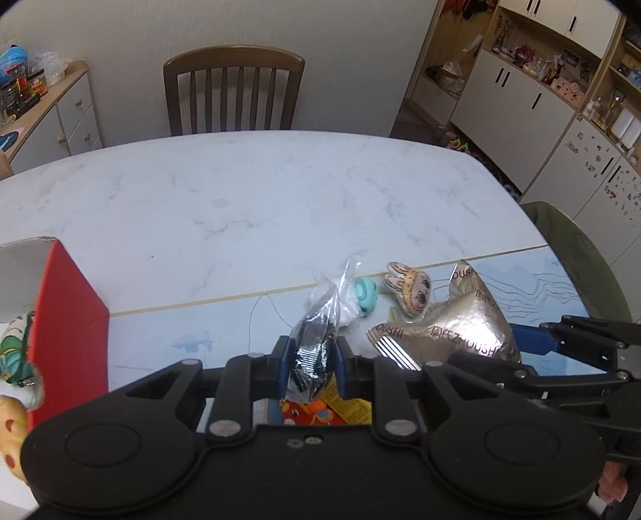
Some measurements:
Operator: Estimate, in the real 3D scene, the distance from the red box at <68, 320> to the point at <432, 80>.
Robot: Around 307.0 centimetres, point to point.
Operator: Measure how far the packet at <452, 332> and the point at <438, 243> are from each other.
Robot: approx 23.8 centimetres
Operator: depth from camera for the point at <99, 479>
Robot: The point at <99, 479> sits about 3.5 centimetres away.
